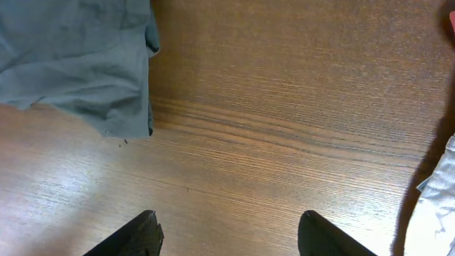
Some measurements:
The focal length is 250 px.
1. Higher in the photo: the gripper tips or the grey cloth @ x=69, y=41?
the grey cloth @ x=69, y=41
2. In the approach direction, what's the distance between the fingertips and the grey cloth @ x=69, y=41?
219 mm
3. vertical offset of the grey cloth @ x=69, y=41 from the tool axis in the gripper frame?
up by 46 mm
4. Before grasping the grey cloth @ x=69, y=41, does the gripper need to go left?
yes
